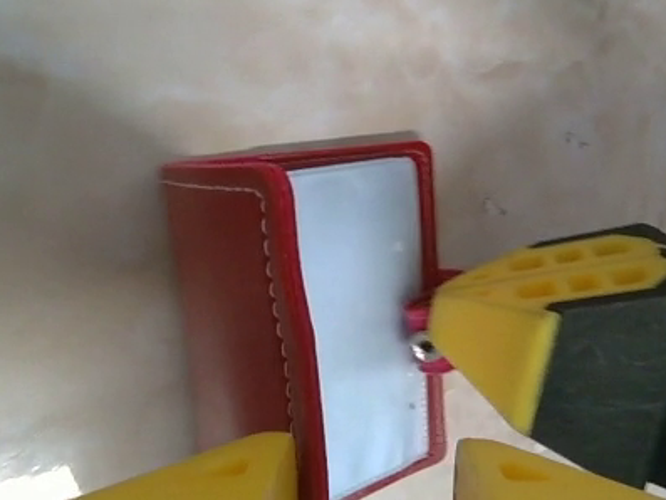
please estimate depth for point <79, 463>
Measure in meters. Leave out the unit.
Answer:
0.155
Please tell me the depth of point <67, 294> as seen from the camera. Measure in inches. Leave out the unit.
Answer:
5.9
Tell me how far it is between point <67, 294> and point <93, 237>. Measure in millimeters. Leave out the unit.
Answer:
14
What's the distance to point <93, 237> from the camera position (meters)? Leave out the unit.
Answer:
0.151
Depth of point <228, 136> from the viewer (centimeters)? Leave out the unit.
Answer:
16.7
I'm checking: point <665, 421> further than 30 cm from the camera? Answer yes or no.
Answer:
no
